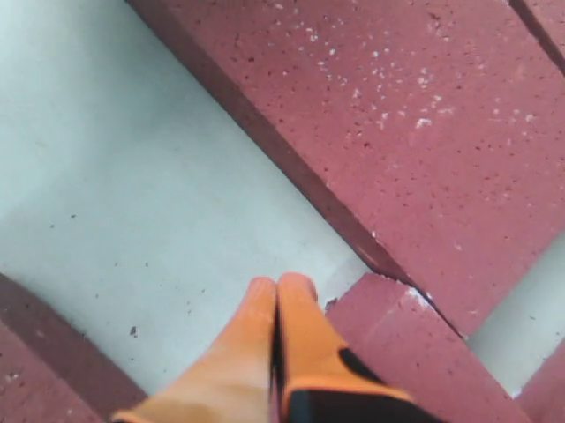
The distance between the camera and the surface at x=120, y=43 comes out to 20.5cm.
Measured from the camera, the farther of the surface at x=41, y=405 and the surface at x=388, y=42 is the surface at x=388, y=42.
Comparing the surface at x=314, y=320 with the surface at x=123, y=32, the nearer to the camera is the surface at x=314, y=320.
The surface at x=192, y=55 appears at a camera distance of 18.5cm.
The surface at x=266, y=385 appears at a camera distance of 6.8cm.
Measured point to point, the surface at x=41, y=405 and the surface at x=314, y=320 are 11.9cm apart.
